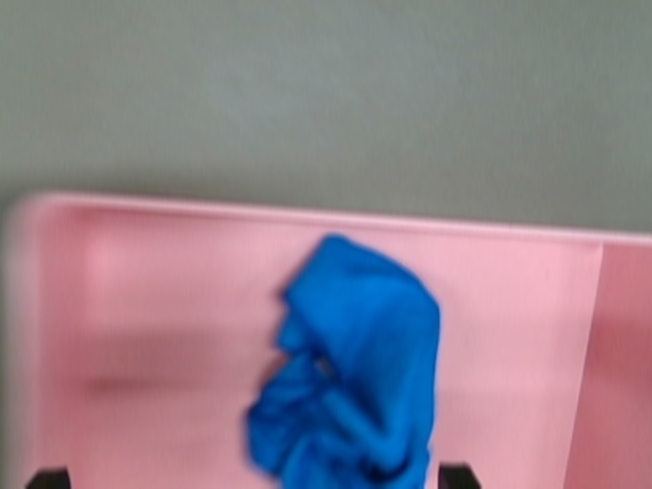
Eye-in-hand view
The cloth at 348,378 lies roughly 7.0 inches from the fingertips.
